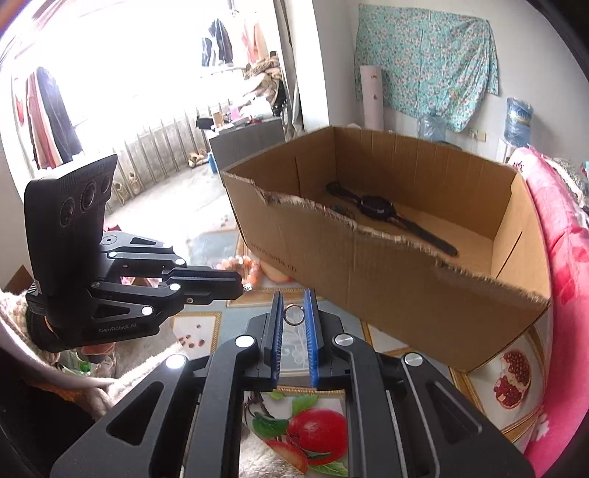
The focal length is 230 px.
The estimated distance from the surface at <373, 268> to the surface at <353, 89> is 2246 millimetres.
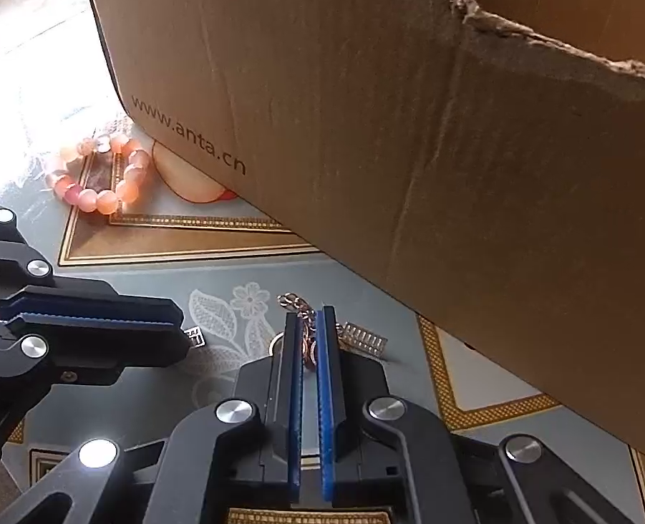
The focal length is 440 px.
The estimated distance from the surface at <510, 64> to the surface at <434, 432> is 70 millimetres.
